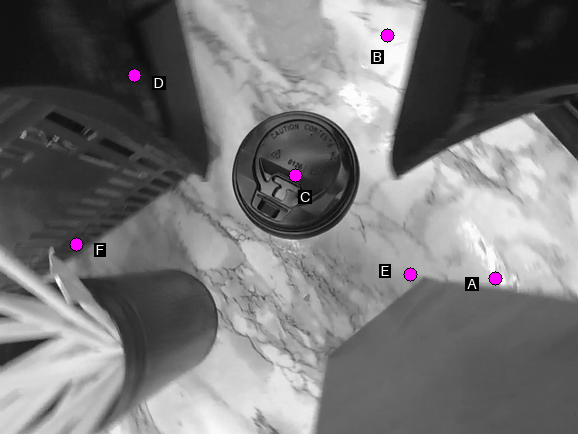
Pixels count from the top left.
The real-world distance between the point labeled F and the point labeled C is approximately 0.26 m.
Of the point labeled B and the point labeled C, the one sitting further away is the point labeled B.
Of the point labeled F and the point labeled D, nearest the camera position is the point labeled D.
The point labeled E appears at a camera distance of 0.33 m.
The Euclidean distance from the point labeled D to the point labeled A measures 0.34 m.
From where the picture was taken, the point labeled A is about 0.32 m away.
